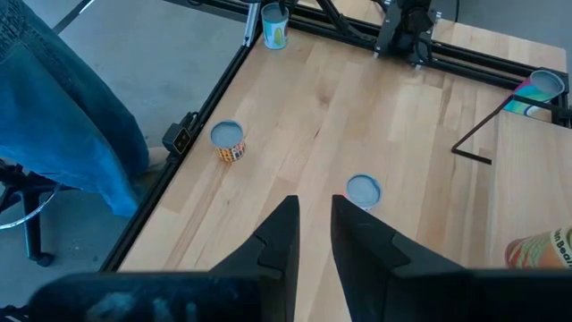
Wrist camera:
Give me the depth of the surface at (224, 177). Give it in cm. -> About 57.7 centimetres
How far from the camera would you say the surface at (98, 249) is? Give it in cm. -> About 135.2 centimetres
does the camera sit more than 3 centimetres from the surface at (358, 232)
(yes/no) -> Yes
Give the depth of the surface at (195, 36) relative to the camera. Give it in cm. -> About 200.7 centimetres
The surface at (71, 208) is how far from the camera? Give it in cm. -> About 143.5 centimetres
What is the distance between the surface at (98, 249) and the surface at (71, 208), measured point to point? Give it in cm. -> About 27.9 centimetres
